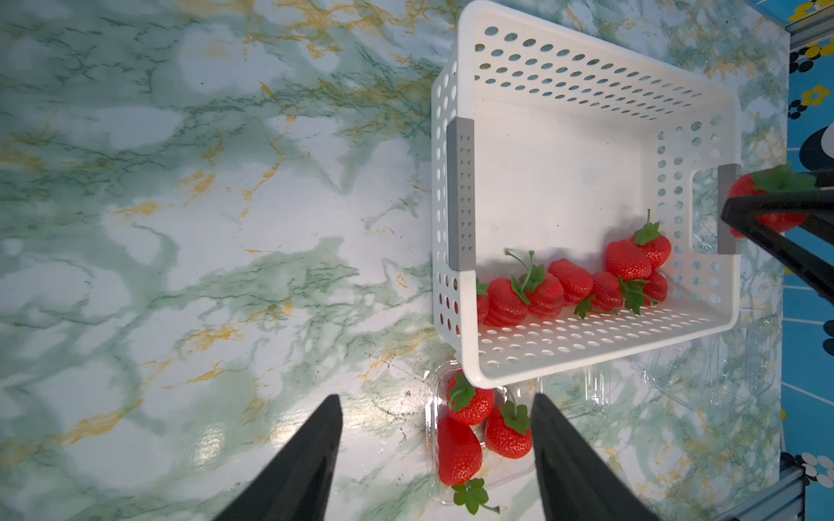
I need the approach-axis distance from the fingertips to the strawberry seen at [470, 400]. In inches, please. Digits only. 3.5
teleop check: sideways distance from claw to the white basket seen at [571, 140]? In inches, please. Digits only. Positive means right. +5.8
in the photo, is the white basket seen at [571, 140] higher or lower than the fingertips higher
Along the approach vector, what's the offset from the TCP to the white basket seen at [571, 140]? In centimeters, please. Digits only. 25.4
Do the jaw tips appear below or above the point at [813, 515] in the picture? above
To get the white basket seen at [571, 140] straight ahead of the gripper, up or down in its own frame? up
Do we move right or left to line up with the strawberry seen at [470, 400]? right
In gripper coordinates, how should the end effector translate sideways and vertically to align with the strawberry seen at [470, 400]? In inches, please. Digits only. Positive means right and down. [+1.3, +4.5]
